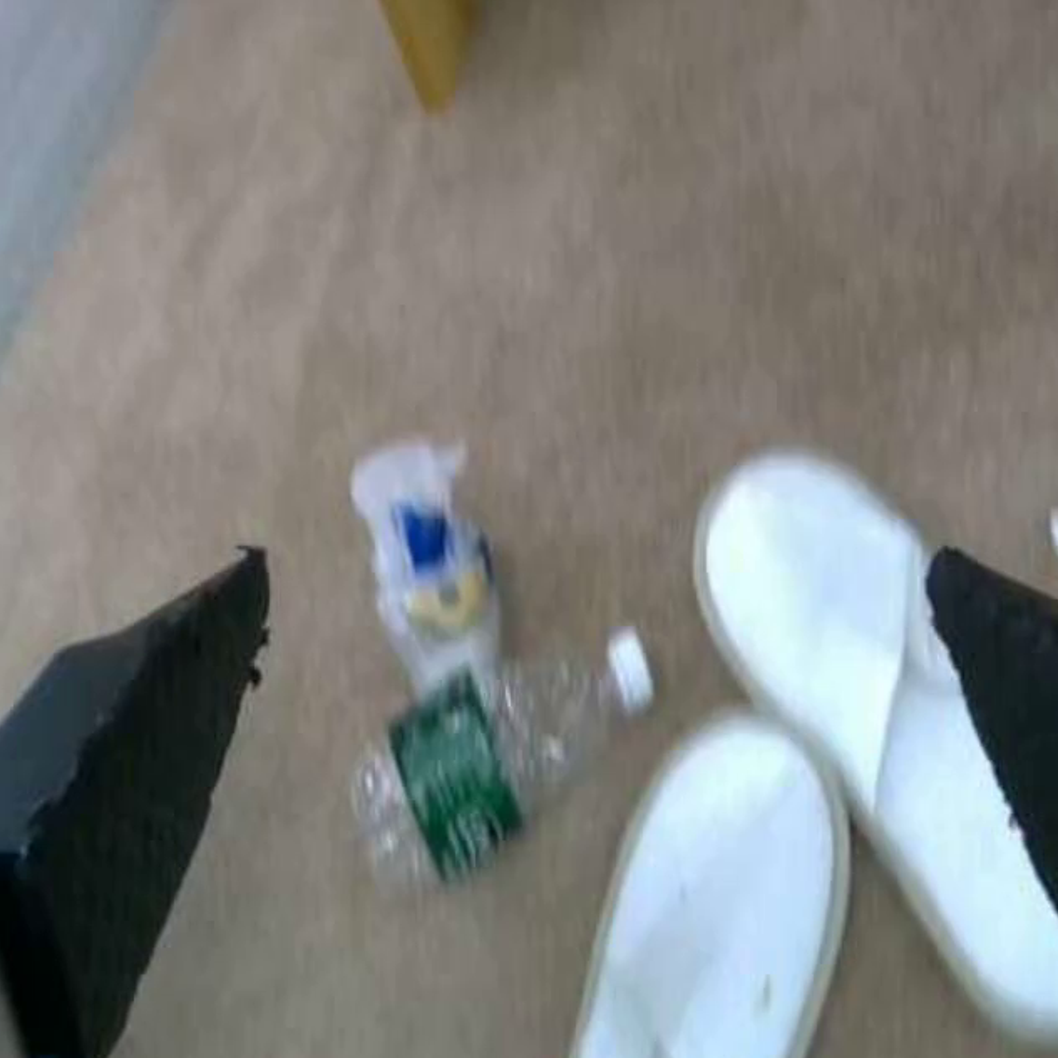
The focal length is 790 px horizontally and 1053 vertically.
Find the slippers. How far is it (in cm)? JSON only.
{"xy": [722, 921], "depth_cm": 36.1}
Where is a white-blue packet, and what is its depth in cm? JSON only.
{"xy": [429, 561], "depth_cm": 47.1}
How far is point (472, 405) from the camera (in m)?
0.59
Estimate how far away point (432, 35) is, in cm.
77.8
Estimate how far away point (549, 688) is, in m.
0.44
